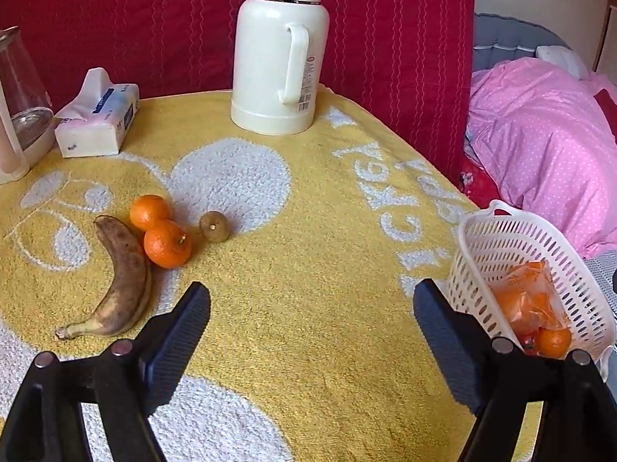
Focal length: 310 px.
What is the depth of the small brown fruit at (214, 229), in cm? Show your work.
Physical size: about 2.7 cm
Edges: (211, 211), (217, 242)
Size in pixels = sqrt((217 - 211)^2 + (242 - 211)^2) = 32 px
Depth = focal length * physical size / size in pixels = 310 * 2.7 / 32 = 26.2 cm
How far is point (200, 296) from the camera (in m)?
0.104
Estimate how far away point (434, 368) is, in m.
0.193
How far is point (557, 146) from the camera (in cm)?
78.5
